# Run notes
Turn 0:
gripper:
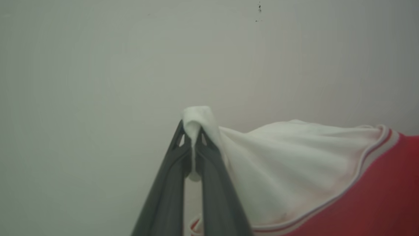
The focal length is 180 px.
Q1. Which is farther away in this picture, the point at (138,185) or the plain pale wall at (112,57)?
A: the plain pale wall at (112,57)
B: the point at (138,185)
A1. B

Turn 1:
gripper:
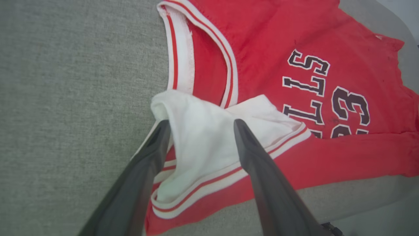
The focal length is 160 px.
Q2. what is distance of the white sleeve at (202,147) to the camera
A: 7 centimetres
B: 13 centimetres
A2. B

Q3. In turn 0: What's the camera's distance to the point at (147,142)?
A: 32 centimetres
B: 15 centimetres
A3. A

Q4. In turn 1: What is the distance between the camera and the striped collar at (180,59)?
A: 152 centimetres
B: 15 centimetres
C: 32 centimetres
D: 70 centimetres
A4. B

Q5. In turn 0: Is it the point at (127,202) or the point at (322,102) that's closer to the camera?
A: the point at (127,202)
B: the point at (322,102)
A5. B

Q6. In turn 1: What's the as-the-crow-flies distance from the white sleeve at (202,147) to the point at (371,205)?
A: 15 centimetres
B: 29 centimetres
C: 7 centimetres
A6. B

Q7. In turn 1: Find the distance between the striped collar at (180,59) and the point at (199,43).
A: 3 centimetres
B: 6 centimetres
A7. A

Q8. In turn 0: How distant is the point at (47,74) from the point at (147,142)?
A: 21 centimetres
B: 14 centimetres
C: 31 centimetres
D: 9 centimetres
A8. A

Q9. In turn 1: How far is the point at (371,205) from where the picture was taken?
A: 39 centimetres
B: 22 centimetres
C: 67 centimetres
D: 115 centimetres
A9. B

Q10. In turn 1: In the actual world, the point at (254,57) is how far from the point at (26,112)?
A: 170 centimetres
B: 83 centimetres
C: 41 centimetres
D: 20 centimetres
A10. D

